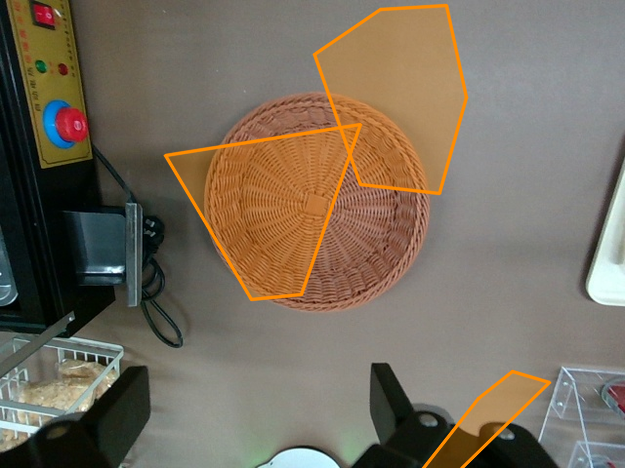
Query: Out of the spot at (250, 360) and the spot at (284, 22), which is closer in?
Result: spot at (284, 22)
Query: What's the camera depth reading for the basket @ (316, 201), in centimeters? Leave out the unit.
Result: 52.7
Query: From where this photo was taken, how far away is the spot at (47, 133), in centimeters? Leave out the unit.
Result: 44.9
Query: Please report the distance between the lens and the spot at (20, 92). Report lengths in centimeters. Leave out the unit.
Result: 41.1
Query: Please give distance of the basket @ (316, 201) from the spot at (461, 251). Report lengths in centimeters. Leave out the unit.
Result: 22.2
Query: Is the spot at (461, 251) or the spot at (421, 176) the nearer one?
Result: spot at (421, 176)
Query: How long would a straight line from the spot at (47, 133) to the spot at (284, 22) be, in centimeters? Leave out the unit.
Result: 31.7
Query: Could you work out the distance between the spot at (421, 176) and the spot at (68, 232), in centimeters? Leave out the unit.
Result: 46.6
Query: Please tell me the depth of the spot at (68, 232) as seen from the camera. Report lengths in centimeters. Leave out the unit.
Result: 50.3
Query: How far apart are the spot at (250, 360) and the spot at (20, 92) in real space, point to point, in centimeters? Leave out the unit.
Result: 48.3
